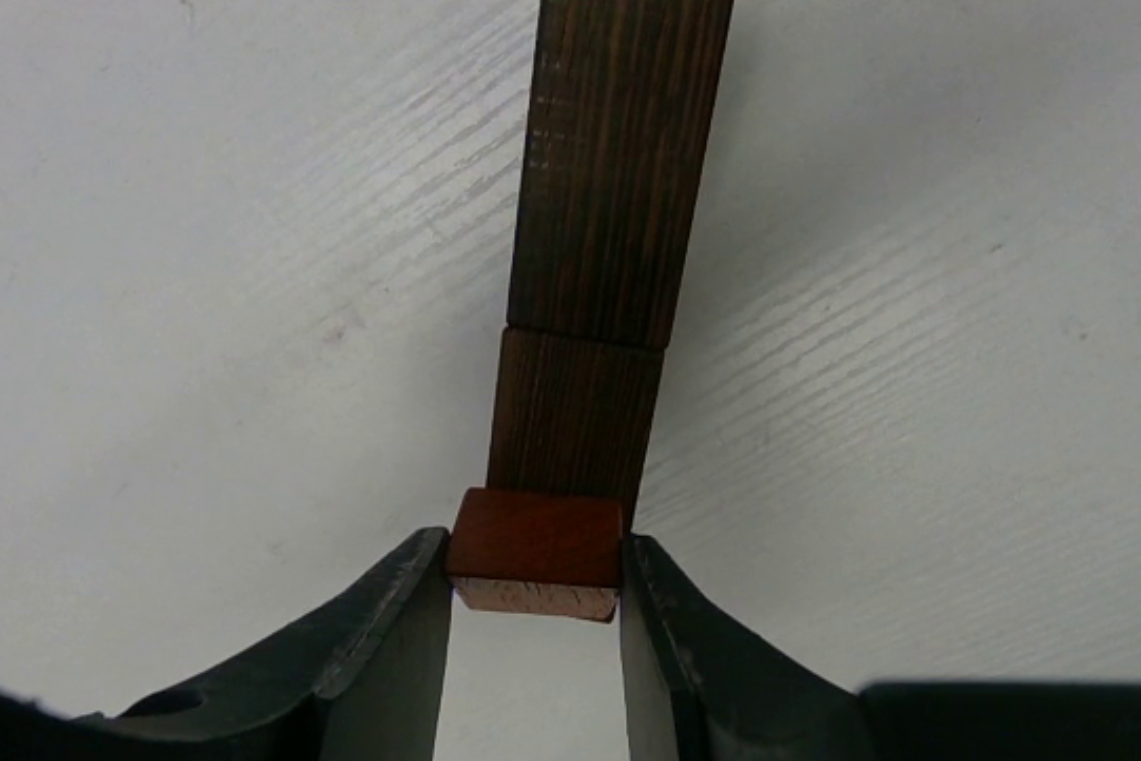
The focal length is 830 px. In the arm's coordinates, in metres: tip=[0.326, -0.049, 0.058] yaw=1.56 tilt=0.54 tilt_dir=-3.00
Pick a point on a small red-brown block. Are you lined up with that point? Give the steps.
Small red-brown block: at (526, 551)
Spot straight below the gripper: (536, 552)
Gap right in the picture ≈ -0.002 m
Gap up in the picture ≈ 0.003 m
Picture right, in the arm's axes = (cos(yaw), sin(yaw)) = (cos(1.56), sin(1.56)) = (0.011, 1.000)
Picture up, in the arm's axes = (-sin(yaw), cos(yaw)) = (-1.000, 0.011)
Move = gap right × picture right + gap up × picture up = -0.002 × (0.011, 1.000) + 0.003 × (-1.000, 0.011) = (-0.003, -0.002) m
Goal = tip + move = (0.326, -0.049) + (-0.003, -0.002) = (0.323, -0.051) m
Distance to move = √((-0.003)² + (-0.002)²) = 0.004 m
Lined up (within 0.02 m)? 0.004 < 0.02, so yes
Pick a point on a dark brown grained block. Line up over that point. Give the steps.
Dark brown grained block: at (629, 49)
Spot straight below the gripper: (536, 552)
Gap right in the picture ≈ 0.014 m
Gap up in the picture ≈ 0.083 m
Picture right, in the arm's axes = (cos(yaw), sin(yaw)) = (cos(1.56), sin(1.56)) = (0.011, 1.000)
Picture up, in the arm's axes = (-sin(yaw), cos(yaw)) = (-1.000, 0.011)
Move = gap right × picture right + gap up × picture up = 0.014 × (0.011, 1.000) + 0.083 × (-1.000, 0.011) = (-0.083, 0.015) m
Goal = tip + move = (0.326, -0.049) + (-0.083, 0.015) = (0.243, -0.034) m
Distance to move = √((-0.083)² + 0.015²) = 0.084 m
Already lined up (within 0.02 m)? 0.084 ≥ 0.02, so no
